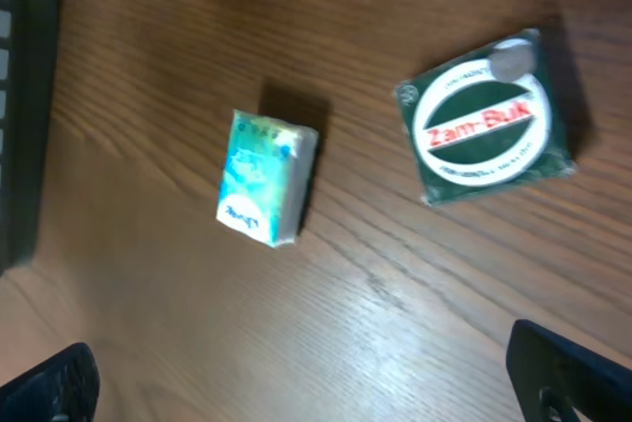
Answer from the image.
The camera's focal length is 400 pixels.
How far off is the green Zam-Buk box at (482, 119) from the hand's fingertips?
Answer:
I'd put it at 14.4 cm.
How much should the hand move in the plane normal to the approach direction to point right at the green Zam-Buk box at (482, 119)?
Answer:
The gripper should go 8.5 cm right and 3.8 cm up.
